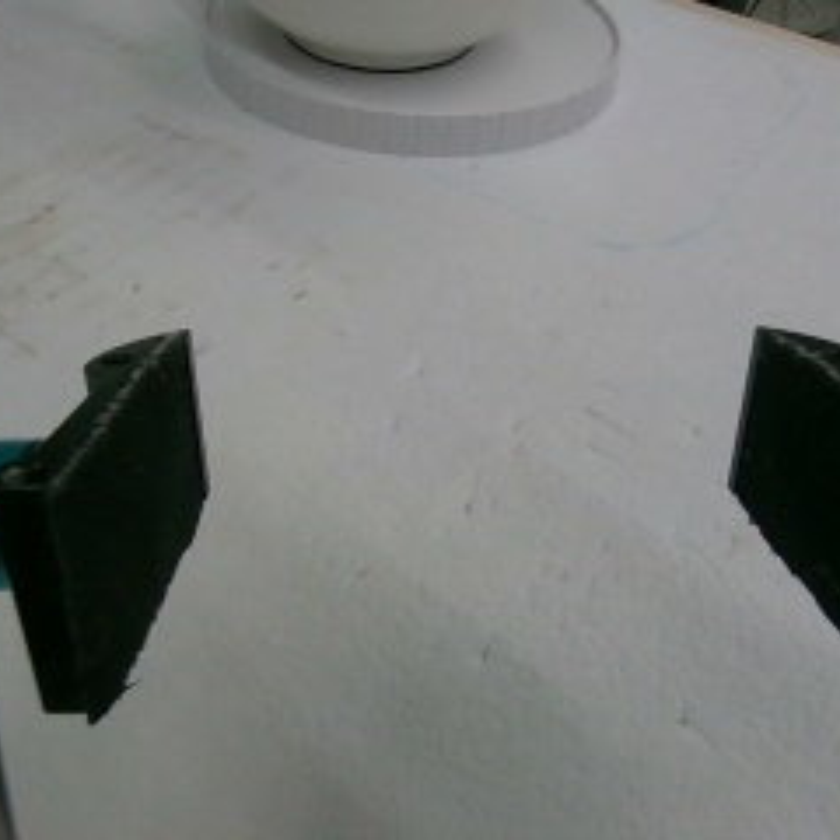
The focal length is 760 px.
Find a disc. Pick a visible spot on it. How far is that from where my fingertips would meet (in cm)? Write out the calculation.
Where the fingertips would meet: pixel (468, 463), depth: about 11.2 cm
Disc: pixel (421, 96), depth: about 26.0 cm
Ahead = object depth - fingertip depth = 26.0 - 11.2 = 14.8 cm
Right of the fingertips: about -0.4 cm
Down from the fingertips: about -11.7 cm
Straight-line distance = sqrt(ahead^2 + right^2 + down^2) = sqrt(14.8^2 + (-0.4)^2 + (-11.7)^2) = 18.9 cm
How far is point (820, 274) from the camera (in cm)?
23.0
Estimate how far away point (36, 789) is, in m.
0.124
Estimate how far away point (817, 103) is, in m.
0.306
